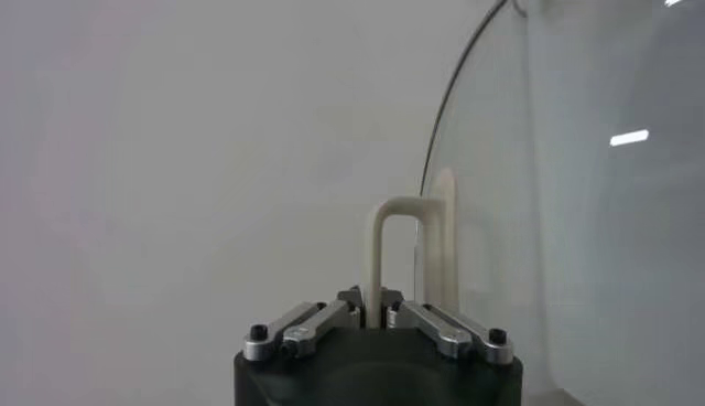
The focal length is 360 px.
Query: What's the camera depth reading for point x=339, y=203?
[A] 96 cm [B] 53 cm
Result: B
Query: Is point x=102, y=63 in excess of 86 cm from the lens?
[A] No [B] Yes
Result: A
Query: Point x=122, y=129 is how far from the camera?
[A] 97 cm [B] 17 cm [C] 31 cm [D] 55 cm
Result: D
